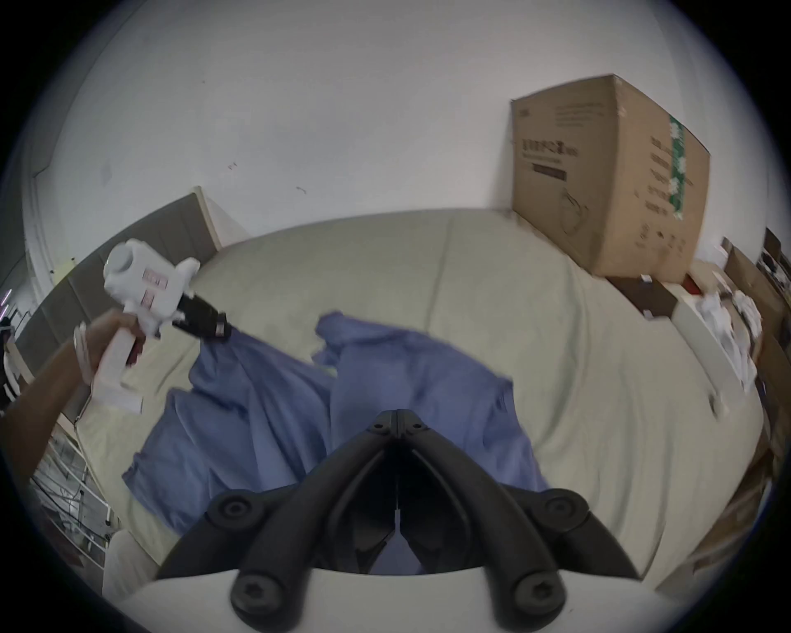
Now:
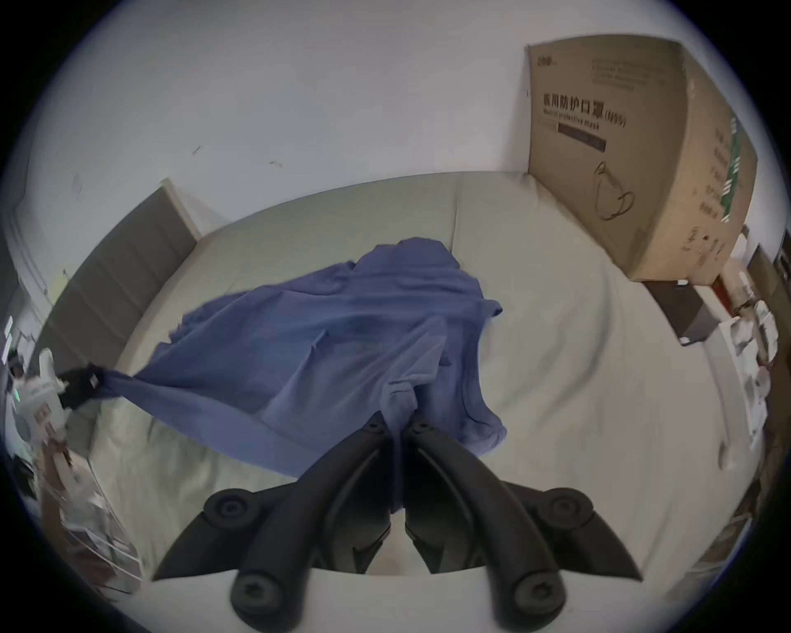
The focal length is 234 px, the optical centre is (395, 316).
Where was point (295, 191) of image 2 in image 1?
[314, 216]
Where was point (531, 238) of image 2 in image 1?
[508, 250]
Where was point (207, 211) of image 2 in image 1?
[231, 223]
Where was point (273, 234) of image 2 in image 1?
[295, 245]
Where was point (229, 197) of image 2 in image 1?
[253, 214]
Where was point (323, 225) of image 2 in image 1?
[340, 240]
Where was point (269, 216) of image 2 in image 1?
[289, 234]
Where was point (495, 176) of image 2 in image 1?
[484, 212]
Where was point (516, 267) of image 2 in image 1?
[495, 266]
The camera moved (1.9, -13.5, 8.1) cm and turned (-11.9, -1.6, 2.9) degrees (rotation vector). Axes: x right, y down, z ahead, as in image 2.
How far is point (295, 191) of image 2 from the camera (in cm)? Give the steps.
In image 1: (314, 216)
Lens distortion: too large to triangulate
Depth by eye ≈ 77.1 cm
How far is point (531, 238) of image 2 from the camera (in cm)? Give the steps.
In image 1: (508, 250)
Lens distortion: too large to triangulate
Depth by eye ≈ 40.5 cm
